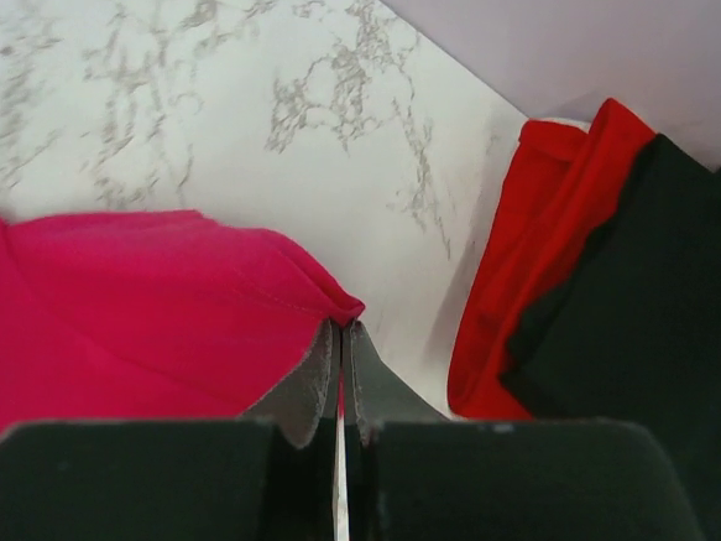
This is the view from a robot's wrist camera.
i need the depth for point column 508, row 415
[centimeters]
I'd estimate 28 cm.
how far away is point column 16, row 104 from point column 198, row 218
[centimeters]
That's roughly 12 cm.
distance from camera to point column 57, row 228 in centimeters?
Looks like 25 cm.
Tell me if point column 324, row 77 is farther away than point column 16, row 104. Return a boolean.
True
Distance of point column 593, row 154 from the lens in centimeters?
Estimated at 29 cm.
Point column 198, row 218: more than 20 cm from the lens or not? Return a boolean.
True
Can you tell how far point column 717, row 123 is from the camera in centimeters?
It's about 30 cm away.
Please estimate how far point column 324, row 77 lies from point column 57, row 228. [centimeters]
About 19 cm apart.
